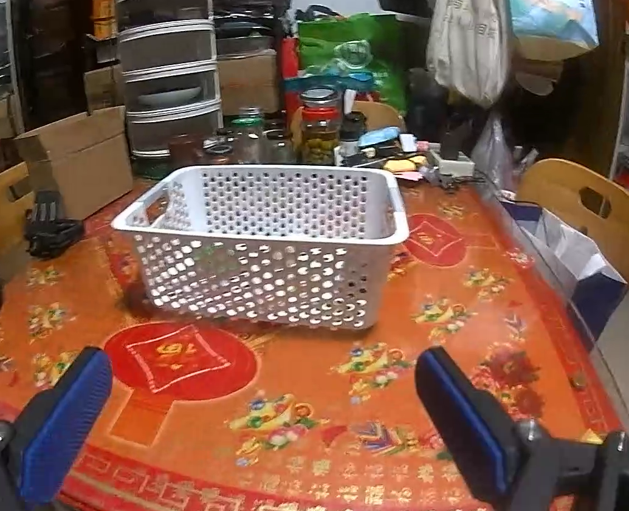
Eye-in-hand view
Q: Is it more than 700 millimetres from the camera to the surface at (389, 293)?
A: No.
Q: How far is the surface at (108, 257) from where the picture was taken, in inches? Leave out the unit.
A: 21.0
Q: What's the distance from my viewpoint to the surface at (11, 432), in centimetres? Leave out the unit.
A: 5.7
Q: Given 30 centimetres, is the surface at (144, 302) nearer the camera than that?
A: No.
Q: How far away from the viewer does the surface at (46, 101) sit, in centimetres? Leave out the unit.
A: 94.4
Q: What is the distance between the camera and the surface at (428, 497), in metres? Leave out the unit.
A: 0.240
